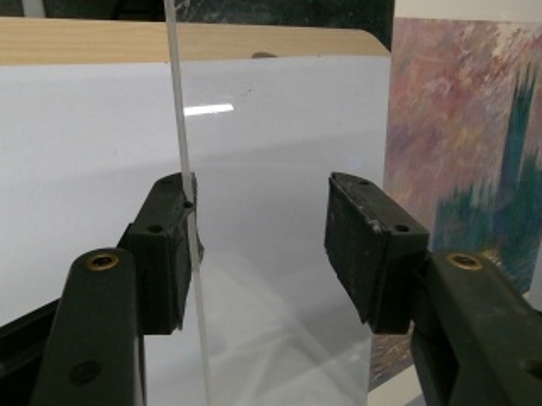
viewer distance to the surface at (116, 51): 38 cm
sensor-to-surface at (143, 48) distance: 40 cm
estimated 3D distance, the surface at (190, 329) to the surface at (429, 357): 19 cm
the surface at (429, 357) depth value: 7 cm
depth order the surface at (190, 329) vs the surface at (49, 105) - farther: the surface at (49, 105)
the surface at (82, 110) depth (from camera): 29 cm
